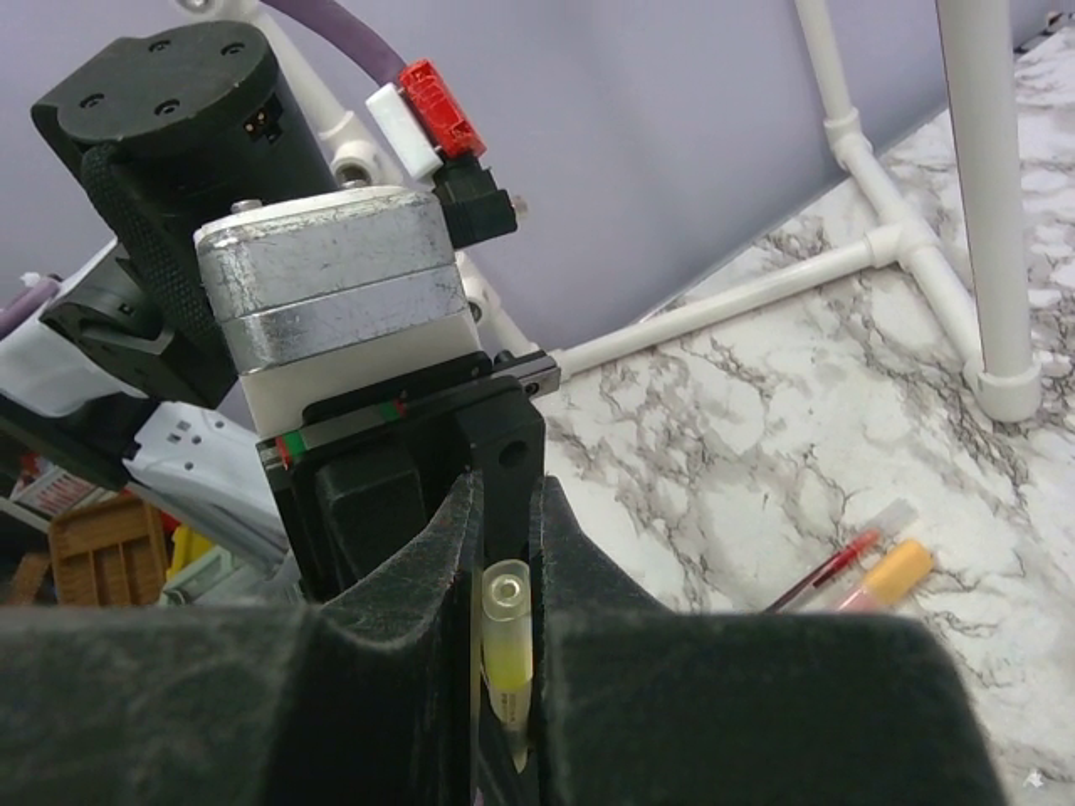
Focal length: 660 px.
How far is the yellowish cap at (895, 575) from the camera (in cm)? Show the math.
Actual size ≈ 4.3 cm
Edges: (873, 596), (925, 548)
Size in the image = √((925 − 873)² + (596 − 548)²) = 71 px
Depth = focal length × actual size / size in the image = 660 × 4.3 / 71 = 40.0 cm
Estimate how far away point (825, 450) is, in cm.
46.9
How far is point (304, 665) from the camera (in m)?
0.039
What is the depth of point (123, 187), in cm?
15.8
